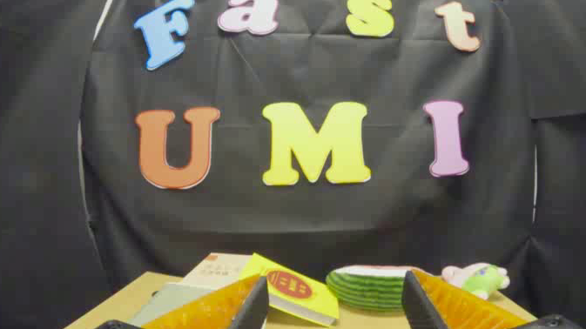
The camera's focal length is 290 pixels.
<question>The yellow booklet seen at column 292, row 291 — depth (centimeters)? Number only.</question>
<answer>64.2</answer>
<question>What depth does the camera see the storage box seen at column 162, row 303 at (centimeters)? Number only.</question>
<answer>47.2</answer>
<question>Identify the one closer to the camera: the small green-pink plush toy seen at column 479, row 278 or the spot at column 96, row 171.</question>
<answer>small green-pink plush toy seen at column 479, row 278</answer>
<question>Depth reading at the spot at column 313, row 68 (centimeters)? Number only.</question>
<answer>99.4</answer>
<question>So how far is the yellow booklet seen at column 292, row 291 from the storage box seen at column 162, row 303 (centimeters)? Number only.</question>
<answer>31.8</answer>
